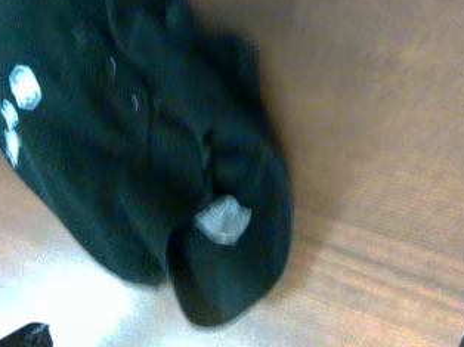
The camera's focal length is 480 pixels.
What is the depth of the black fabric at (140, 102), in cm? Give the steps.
Physical size ≈ 17.4 cm
Edges: (53, 211), (199, 30)
Apparent size = √((199 - 53)² + (211 - 30)²) = 233 px
Distance from the camera = focal length × physical size / apparent size = 480 × 17.4 / 233 = 35.8 cm
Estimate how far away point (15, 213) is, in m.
0.457
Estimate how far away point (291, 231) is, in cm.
30.1
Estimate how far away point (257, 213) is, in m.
0.303
